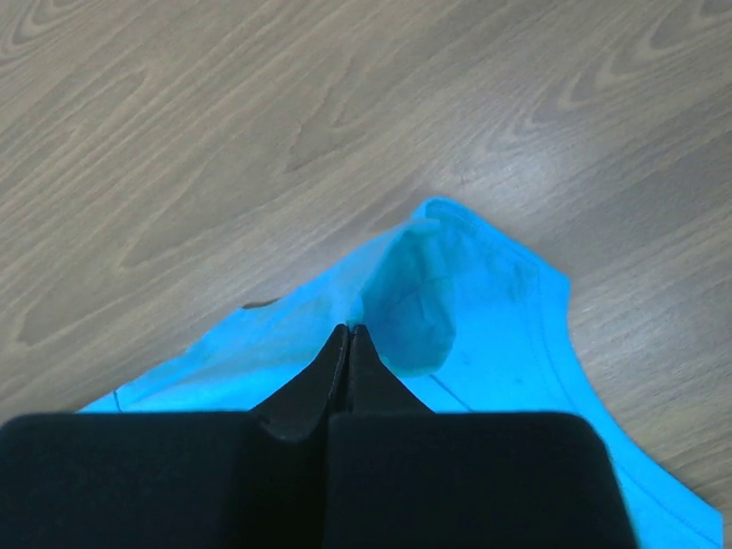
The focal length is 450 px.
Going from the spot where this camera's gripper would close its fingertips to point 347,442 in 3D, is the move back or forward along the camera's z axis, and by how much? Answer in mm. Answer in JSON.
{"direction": "back", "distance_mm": 116}

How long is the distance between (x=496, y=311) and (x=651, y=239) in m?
0.089

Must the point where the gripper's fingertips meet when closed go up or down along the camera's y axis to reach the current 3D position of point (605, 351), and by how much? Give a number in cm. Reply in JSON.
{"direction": "down", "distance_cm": 2.2}

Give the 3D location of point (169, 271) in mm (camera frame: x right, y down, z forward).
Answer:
(-132, -3, 296)

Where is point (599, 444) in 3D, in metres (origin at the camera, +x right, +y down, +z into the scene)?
(0.017, 0.012, 0.033)

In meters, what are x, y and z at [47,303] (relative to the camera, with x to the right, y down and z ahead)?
(-0.230, 0.019, 0.318)

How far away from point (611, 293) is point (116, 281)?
1.022 feet

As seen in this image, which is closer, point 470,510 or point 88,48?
point 470,510

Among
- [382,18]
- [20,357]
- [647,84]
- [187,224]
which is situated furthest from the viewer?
[20,357]

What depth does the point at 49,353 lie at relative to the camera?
32.1 centimetres

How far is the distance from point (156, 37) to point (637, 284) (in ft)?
1.063

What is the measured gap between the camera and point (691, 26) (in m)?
0.225

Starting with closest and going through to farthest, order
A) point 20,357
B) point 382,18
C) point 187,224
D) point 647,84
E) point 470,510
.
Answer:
point 470,510 < point 647,84 < point 382,18 < point 187,224 < point 20,357

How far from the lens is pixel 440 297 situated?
0.257 m

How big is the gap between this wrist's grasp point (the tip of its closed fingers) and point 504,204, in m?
0.144

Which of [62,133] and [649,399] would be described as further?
[62,133]

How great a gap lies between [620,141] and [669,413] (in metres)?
0.151

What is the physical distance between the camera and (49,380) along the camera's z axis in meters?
0.324

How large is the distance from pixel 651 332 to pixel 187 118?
0.302 m

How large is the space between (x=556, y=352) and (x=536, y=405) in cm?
3.2

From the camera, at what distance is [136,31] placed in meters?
0.285

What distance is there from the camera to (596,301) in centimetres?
24.6

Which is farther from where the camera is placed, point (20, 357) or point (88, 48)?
point (20, 357)

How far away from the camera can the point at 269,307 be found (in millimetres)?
284

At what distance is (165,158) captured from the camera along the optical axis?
289mm

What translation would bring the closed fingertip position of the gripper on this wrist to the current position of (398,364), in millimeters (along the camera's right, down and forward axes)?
(23, 31, 111)

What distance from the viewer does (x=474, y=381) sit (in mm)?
259
